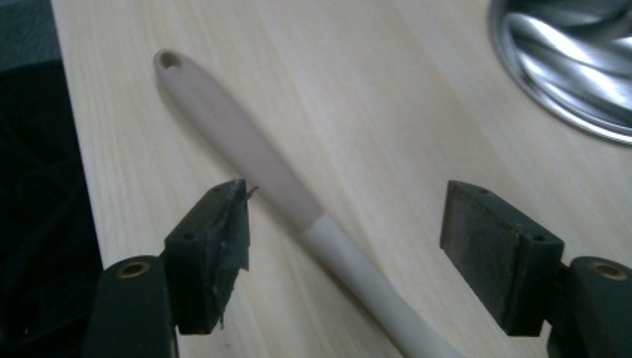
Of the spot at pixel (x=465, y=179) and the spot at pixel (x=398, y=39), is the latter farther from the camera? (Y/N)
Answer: Y
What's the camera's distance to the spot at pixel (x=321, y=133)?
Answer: Roughly 159 mm from the viewpoint.
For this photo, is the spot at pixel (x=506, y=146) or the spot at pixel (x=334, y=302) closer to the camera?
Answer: Looks like the spot at pixel (x=334, y=302).
